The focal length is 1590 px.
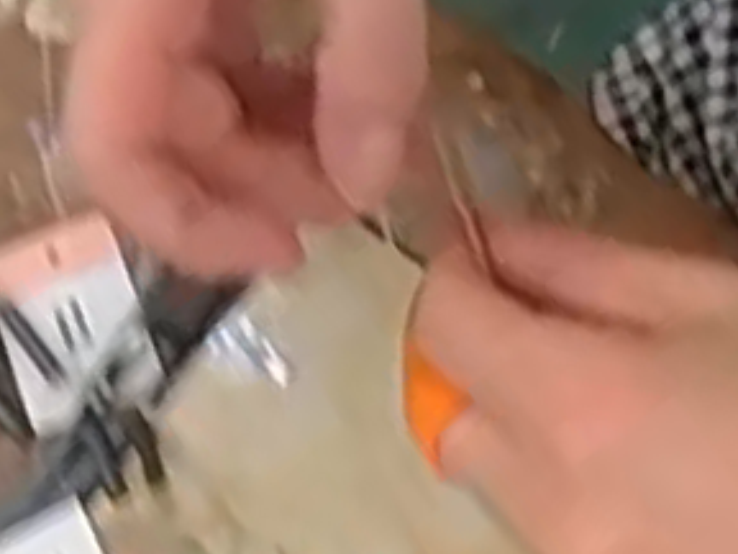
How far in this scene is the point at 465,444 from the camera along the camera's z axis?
0.957ft

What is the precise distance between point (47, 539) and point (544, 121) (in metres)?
0.18

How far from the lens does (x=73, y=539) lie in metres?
0.41

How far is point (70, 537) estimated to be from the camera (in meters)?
0.41

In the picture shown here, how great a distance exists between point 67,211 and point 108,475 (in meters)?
0.08

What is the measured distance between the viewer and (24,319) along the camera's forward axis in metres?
0.44

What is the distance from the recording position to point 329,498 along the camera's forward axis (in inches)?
16.20

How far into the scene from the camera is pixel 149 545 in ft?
1.36

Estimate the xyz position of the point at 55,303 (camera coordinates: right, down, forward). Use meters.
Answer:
(-0.085, 0.007, 0.438)

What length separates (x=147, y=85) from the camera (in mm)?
293

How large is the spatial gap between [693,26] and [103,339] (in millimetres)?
227

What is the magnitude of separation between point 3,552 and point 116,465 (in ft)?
0.12

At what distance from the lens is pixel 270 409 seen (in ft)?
1.38

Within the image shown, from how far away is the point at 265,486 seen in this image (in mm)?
414

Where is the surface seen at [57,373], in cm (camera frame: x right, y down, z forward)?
(-8.4, 2.6, 43.6)

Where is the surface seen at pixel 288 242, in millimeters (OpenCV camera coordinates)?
(-15, -7, 300)
